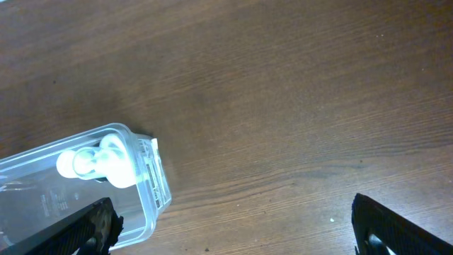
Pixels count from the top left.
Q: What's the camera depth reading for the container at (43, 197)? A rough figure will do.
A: Estimated at 37 cm.
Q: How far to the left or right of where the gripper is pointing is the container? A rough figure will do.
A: Close to 29 cm to the left.
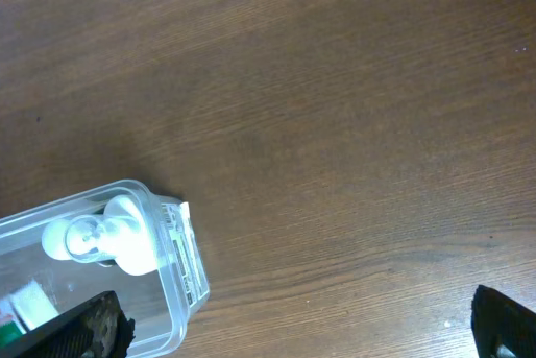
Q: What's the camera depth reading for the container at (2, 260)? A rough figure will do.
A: Estimated at 37 cm.
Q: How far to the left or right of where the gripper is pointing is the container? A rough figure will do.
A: Close to 31 cm to the left.
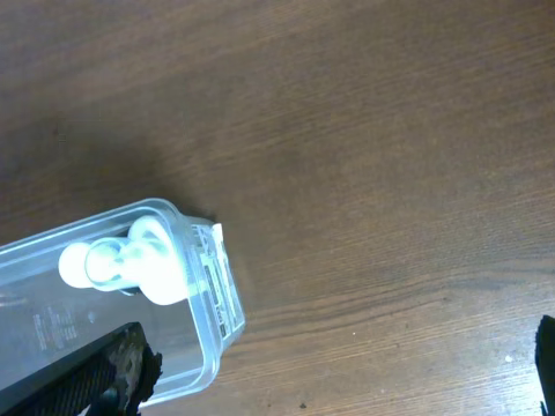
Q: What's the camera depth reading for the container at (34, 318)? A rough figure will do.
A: Estimated at 37 cm.
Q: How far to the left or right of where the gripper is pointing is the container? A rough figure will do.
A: Close to 29 cm to the left.
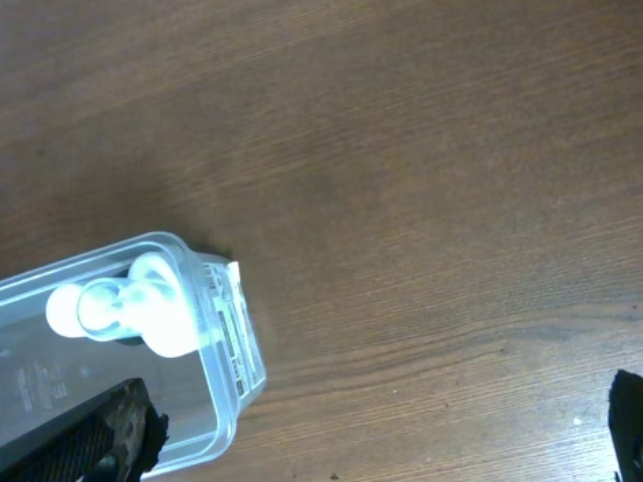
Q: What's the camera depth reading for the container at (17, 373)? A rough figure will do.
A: Estimated at 37 cm.
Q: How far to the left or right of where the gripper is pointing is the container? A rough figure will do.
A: Close to 29 cm to the left.
